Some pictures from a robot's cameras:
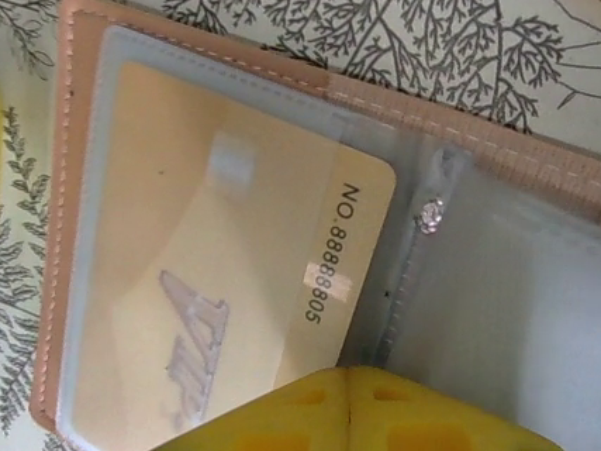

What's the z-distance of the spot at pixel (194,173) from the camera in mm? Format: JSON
{"result_mm": 99}
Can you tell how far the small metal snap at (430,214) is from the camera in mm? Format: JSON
{"result_mm": 83}
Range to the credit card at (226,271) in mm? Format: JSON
{"result_mm": 100}
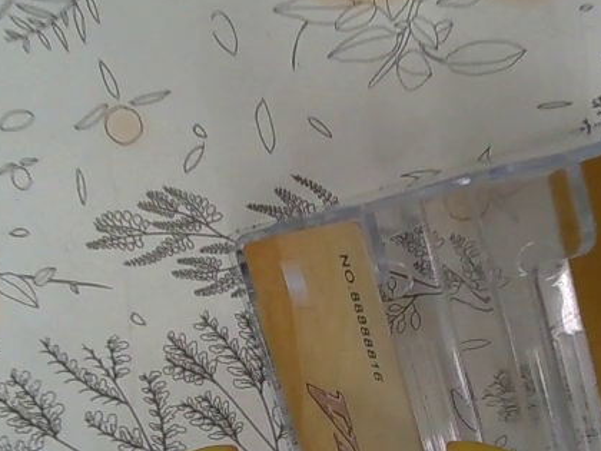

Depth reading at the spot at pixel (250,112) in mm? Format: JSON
{"result_mm": 143}
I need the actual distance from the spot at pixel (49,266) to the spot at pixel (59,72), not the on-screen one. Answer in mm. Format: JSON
{"result_mm": 48}
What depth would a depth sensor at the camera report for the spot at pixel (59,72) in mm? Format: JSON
{"result_mm": 142}
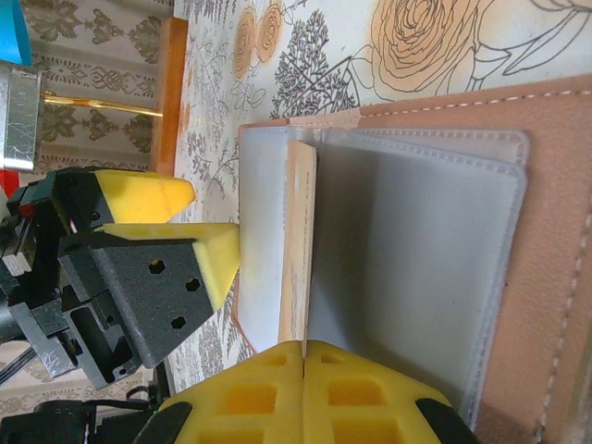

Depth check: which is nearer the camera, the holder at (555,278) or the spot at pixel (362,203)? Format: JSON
{"result": "holder at (555,278)"}
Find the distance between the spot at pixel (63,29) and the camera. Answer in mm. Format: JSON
{"result_mm": 510}
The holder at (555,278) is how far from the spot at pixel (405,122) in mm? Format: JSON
{"result_mm": 45}
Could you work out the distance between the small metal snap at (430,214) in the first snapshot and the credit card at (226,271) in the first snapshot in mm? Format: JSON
{"result_mm": 38}
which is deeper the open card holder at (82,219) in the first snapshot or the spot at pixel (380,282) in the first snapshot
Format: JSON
{"result": "open card holder at (82,219) in the first snapshot"}
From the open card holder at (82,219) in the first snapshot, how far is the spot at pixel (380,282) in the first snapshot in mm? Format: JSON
{"result_mm": 66}
